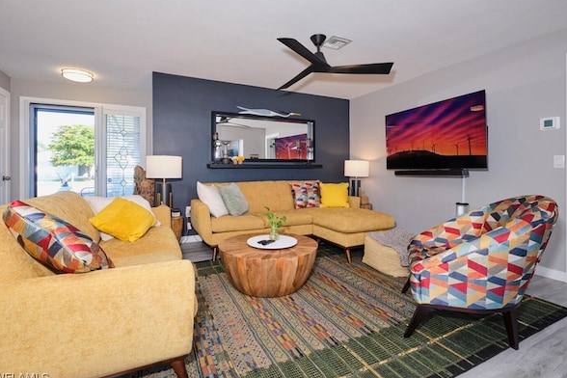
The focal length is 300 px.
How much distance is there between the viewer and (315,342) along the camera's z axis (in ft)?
6.04

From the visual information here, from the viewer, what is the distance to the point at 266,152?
4.87m

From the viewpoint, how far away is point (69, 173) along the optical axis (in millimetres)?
5745

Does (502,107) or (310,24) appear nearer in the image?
(310,24)

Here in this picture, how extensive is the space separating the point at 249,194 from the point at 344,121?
240 centimetres

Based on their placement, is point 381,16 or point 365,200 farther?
point 365,200

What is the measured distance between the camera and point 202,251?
12.9ft

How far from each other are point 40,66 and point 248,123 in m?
2.72

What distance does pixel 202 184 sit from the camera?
12.9 feet

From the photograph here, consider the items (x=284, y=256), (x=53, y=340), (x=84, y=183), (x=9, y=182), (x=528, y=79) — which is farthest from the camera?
(x=84, y=183)

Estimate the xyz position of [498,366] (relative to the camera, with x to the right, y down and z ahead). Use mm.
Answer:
(1173, 971, 1602)

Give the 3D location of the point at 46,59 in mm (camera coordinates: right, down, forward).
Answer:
(-2810, -1544, 3568)

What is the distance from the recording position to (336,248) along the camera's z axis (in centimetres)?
400

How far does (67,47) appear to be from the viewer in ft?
10.6

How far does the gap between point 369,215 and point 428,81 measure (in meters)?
2.05

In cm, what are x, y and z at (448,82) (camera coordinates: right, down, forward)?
(212, -137, 371)

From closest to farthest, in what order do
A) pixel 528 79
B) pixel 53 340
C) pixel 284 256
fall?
pixel 53 340 < pixel 284 256 < pixel 528 79

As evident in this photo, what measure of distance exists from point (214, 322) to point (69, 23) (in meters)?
2.88

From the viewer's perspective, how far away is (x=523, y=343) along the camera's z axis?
180cm

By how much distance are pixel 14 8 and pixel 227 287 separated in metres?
2.91

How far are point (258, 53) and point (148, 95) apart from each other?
2.73 m

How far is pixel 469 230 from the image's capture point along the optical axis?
7.61ft
